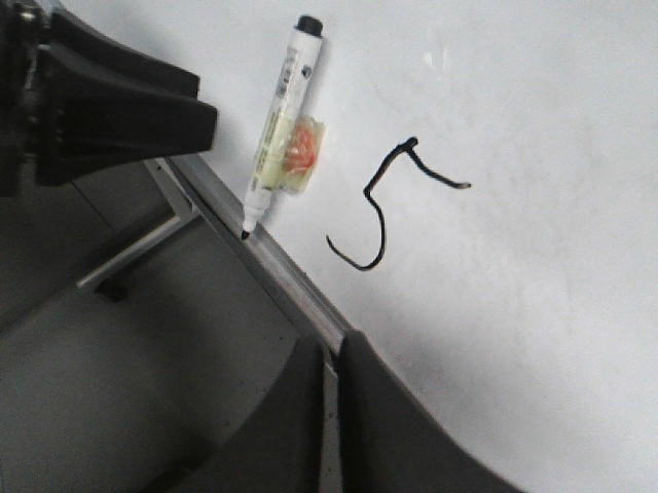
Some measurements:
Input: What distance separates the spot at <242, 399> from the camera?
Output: The range from the camera to the spot at <242, 399> is 1.19 m.
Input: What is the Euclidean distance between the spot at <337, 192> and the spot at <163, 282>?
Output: In the real scene, the spot at <337, 192> and the spot at <163, 282> are separated by 1.17 m, point to point.
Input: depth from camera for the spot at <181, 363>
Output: The range from the camera to the spot at <181, 363> is 1.26 m.
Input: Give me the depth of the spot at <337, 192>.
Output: The scene depth at the spot at <337, 192> is 0.29 m.
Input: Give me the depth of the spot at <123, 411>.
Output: The picture puts the spot at <123, 411> at a depth of 1.23 m.
